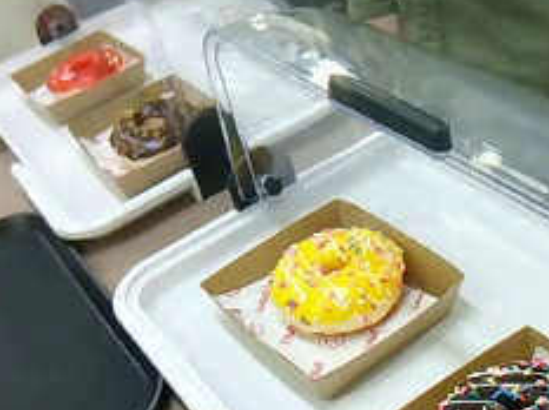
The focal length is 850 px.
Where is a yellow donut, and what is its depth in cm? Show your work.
Pixel: (335, 279)
Edge pixels: (272, 281), (401, 281)
Apparent span = 401 - 272 = 129 px
True span: about 9.0 cm
Distance = focal length * true span / apparent span = 850 * 9.0 / 129 = 59.3 cm
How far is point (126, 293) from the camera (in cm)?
61.6
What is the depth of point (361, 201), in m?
0.69
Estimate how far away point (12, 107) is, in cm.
95.9
